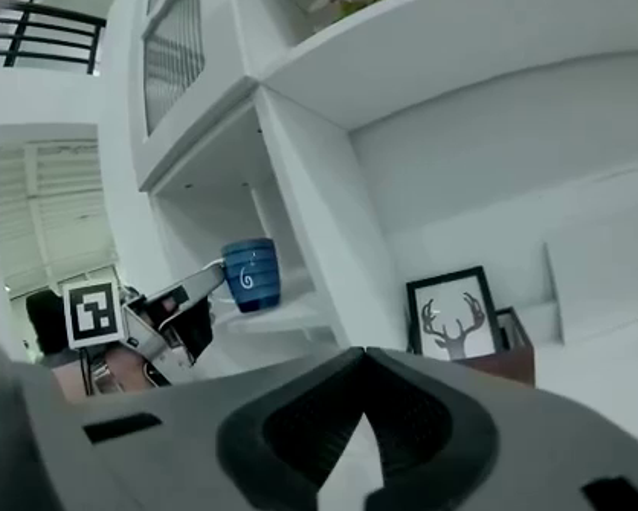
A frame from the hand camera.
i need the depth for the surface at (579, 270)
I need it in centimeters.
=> About 24.4 centimeters.
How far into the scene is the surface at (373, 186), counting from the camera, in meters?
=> About 0.419 meters.
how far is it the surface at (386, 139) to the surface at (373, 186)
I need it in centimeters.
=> About 9.4 centimeters.
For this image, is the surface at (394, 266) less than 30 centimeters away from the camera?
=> No.
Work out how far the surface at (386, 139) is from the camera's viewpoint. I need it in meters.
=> About 0.383 meters.
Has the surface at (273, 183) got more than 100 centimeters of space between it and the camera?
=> No.
